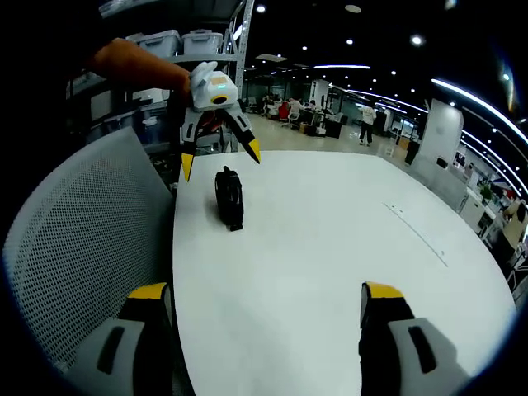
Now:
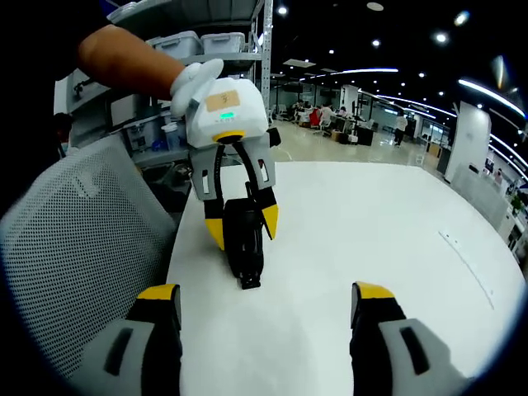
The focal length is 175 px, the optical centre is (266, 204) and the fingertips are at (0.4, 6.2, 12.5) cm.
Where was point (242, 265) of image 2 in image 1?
[229, 216]
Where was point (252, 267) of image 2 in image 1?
[236, 219]
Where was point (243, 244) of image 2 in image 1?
[231, 195]
